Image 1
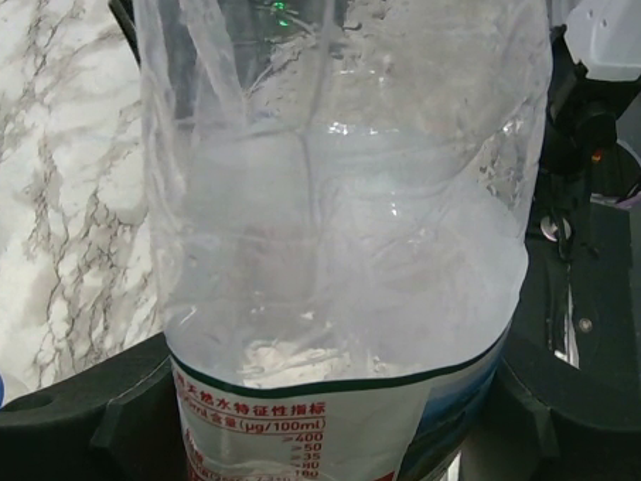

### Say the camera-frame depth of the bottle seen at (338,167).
around 0.076 metres

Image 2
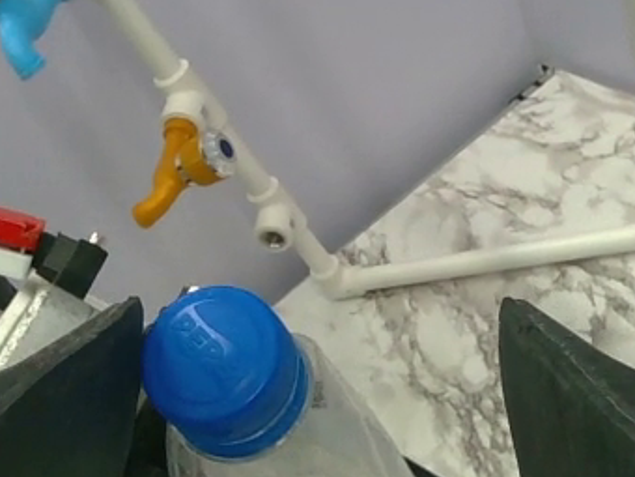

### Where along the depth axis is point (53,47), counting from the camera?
around 0.658 metres

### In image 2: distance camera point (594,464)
around 0.087 metres

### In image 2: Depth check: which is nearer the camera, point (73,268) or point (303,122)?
point (73,268)

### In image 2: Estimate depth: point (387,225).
around 0.864 metres

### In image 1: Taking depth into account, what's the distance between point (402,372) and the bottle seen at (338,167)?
around 0.029 metres

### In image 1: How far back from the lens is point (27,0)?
around 0.636 metres

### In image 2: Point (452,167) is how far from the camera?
around 0.879 metres

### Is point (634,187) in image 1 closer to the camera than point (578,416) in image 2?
nope

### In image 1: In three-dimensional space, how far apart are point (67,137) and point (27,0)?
around 0.208 metres

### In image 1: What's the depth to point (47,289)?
around 0.472 metres

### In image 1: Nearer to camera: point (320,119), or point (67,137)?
point (320,119)

